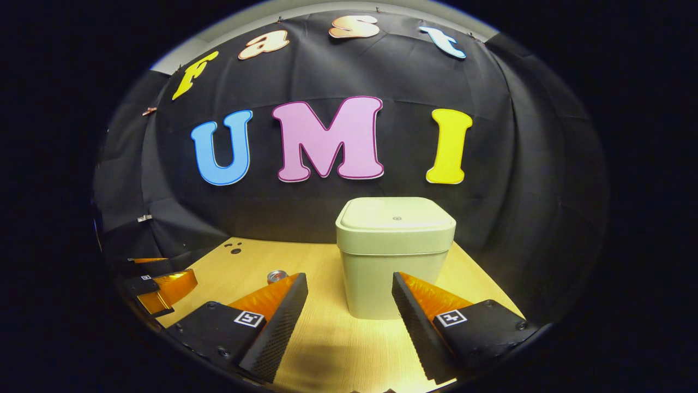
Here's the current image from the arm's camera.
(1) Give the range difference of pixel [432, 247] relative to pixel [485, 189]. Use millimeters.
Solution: -317
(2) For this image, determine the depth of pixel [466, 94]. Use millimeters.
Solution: 396
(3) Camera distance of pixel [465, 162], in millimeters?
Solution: 512
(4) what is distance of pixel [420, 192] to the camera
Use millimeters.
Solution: 574
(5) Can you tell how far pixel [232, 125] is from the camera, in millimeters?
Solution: 461
